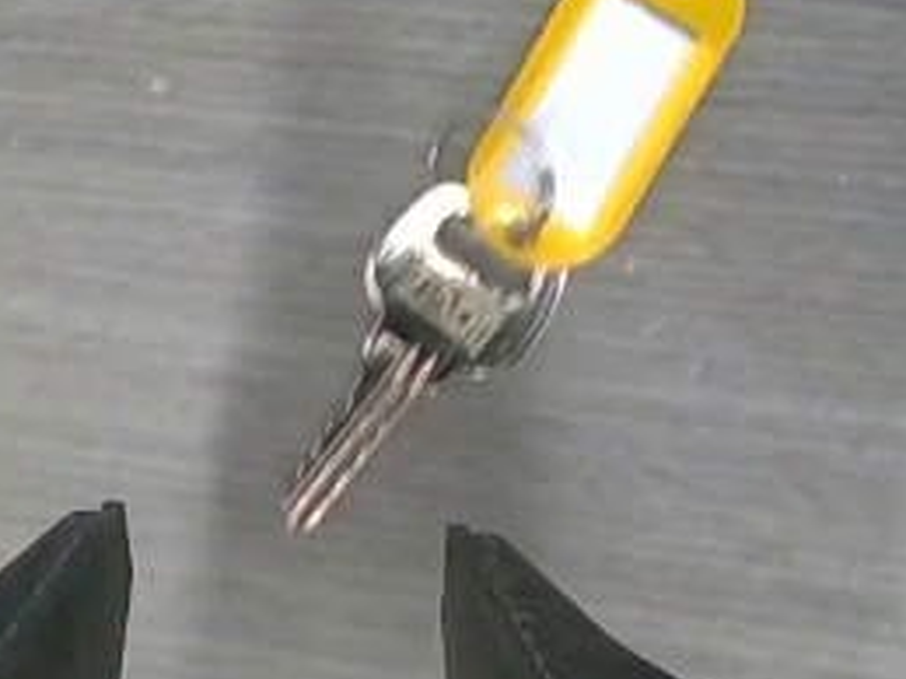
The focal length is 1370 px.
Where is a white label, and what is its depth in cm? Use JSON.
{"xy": [620, 68], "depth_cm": 17.7}
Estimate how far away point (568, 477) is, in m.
0.190
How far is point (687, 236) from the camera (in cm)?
18.3
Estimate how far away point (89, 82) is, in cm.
19.5
